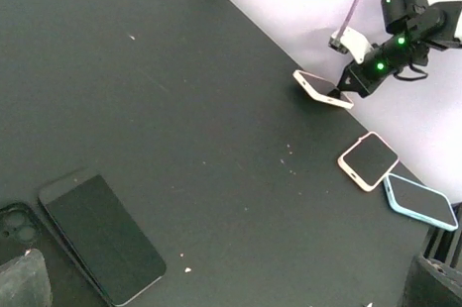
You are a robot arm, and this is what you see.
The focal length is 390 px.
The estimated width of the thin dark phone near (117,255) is 6.8 cm.
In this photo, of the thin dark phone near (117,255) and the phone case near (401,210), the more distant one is the phone case.
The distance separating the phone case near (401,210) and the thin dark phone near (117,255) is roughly 47.6 cm.
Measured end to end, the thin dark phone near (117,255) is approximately 14.7 cm.
